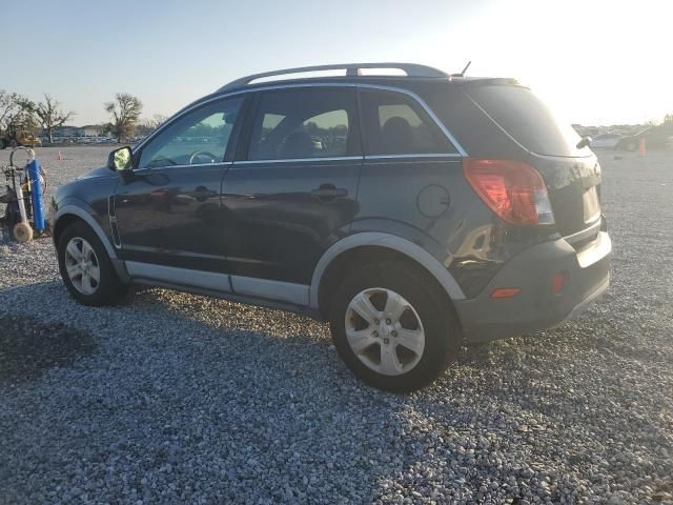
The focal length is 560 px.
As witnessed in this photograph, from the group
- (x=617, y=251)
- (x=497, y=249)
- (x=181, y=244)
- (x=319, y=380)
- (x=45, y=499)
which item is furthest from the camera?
(x=617, y=251)

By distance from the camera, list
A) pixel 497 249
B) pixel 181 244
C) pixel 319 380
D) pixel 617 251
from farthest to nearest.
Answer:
pixel 617 251 > pixel 181 244 > pixel 319 380 > pixel 497 249

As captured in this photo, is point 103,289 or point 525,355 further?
point 103,289

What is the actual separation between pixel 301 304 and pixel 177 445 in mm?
1228

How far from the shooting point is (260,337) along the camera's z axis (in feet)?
14.4

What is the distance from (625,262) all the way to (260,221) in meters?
4.73

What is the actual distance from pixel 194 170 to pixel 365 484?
2.66 meters

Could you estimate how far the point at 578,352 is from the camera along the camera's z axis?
3.93 meters

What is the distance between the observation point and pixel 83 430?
304 centimetres

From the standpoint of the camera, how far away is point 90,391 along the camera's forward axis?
3.49 m

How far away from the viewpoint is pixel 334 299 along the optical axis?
3.54 m

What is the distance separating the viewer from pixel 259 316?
4840mm

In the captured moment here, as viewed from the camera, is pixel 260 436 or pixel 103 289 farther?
pixel 103 289

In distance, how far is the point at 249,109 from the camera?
4.09 m

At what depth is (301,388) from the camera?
3531mm

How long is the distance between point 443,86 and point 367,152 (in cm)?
58

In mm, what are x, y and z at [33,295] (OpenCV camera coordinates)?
(-2973, 417, 5508)

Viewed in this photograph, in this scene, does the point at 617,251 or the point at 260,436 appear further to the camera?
the point at 617,251

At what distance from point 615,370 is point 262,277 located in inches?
95.0

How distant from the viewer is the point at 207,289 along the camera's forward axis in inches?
169

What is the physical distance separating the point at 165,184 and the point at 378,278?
2.03 metres

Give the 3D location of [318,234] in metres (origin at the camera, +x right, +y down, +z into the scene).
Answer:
(-0.12, -0.12, 3.53)

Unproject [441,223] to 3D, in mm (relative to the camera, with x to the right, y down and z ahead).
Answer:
(570, -158, 3062)
